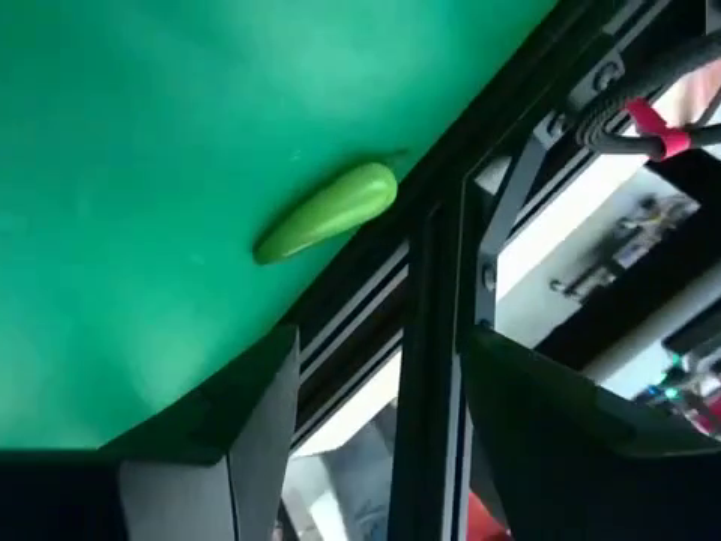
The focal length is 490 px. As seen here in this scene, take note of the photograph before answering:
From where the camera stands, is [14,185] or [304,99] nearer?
[14,185]

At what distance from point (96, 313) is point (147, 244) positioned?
0.107ft

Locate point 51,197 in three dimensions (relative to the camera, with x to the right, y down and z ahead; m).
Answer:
(-0.077, -0.018, 0.119)

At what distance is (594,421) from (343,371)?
0.651 feet

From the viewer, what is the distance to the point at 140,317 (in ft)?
0.552

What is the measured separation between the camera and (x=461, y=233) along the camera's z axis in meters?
0.173

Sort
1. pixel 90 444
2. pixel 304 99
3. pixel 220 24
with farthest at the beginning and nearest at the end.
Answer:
pixel 90 444 → pixel 304 99 → pixel 220 24

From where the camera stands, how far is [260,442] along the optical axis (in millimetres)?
71

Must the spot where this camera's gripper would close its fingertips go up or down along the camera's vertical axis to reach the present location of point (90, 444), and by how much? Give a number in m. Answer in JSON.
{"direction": "down", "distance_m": 0.059}

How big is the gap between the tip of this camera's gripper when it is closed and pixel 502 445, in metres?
0.030

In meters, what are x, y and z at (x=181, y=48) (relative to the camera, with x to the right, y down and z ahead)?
(-0.041, -0.050, 0.109)

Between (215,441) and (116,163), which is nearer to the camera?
(215,441)

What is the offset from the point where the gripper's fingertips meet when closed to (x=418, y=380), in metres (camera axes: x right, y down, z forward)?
(0.012, 0.019, 0.055)

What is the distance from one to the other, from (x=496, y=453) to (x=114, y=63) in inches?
4.45

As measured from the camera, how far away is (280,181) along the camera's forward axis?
0.502 feet

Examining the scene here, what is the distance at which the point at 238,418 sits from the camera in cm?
6.5

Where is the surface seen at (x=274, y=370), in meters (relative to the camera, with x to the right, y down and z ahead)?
(-0.014, 0.017, 0.081)

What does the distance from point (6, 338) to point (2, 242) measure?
4.0 centimetres

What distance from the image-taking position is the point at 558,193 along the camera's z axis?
215mm

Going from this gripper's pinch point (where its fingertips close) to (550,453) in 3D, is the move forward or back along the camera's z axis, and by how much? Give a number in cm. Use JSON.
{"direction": "back", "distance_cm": 3.4}

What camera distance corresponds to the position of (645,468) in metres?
0.056

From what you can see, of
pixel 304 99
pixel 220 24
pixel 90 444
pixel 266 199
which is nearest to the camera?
pixel 220 24

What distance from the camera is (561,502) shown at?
2.87 inches

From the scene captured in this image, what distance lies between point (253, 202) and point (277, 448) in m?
0.091

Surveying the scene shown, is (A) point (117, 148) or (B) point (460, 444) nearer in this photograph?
(A) point (117, 148)

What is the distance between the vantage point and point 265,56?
0.394 ft

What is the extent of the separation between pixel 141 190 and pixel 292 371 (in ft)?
0.241
